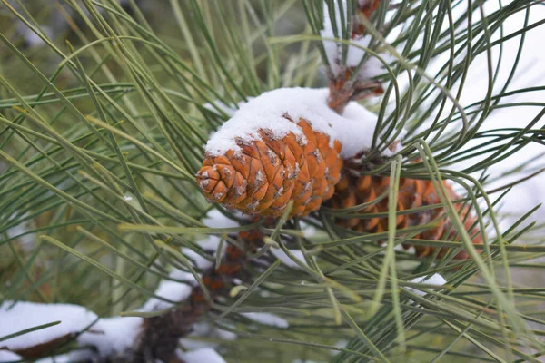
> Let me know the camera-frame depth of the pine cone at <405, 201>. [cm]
Roughly 33.1 centimeters from the viewpoint.
